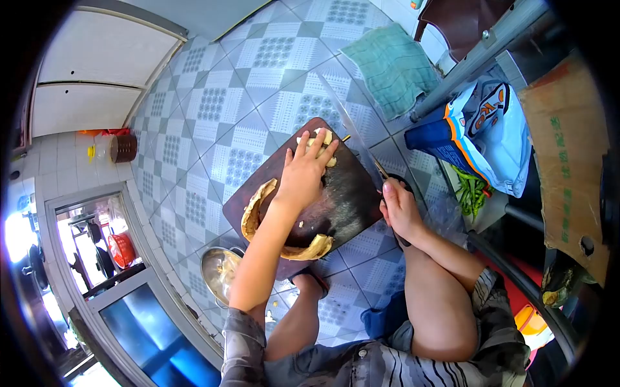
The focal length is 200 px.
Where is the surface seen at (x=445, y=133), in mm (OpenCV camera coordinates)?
(232, -116, 279)

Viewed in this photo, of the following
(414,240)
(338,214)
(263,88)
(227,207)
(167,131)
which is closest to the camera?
(414,240)

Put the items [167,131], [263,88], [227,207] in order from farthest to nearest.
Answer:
[167,131], [263,88], [227,207]

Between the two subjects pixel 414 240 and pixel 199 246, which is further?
pixel 199 246

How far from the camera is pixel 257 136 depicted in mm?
613

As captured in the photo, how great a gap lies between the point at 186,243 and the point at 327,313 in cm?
71.5

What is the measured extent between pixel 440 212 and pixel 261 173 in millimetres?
508

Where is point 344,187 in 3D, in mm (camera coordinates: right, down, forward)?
(66, -25, 416)

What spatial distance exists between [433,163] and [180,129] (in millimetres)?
973

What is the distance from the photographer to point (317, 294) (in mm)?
589

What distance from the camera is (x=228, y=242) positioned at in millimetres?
744

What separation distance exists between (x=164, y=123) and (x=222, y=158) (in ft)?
1.470

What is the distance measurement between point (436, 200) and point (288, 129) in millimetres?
500

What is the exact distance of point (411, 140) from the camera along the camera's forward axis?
1.354 ft

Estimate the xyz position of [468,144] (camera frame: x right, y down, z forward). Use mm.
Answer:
(245, -87, 234)

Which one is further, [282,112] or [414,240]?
[282,112]

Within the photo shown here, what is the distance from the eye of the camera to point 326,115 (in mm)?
547

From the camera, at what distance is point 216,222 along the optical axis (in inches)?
28.35

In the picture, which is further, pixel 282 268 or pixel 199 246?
pixel 199 246

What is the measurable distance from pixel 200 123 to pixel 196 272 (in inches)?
27.64

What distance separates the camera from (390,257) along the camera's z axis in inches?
23.07

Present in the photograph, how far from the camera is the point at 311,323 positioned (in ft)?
1.358

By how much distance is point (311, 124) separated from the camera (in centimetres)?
40.2
